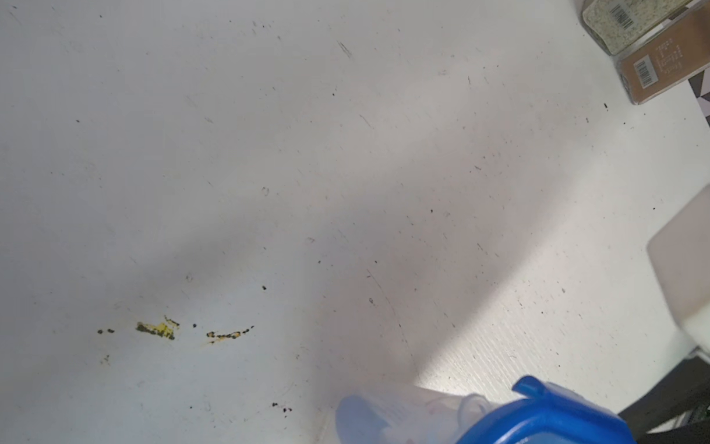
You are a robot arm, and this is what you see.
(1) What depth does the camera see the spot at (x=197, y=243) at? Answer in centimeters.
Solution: 21.1 centimeters.
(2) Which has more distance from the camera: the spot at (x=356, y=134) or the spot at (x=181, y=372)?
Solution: The spot at (x=356, y=134).
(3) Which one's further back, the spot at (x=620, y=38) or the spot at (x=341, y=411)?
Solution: The spot at (x=620, y=38).
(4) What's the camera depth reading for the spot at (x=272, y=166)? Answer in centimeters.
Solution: 22.9 centimeters.
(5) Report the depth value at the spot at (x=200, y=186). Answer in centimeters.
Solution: 21.7 centimeters.
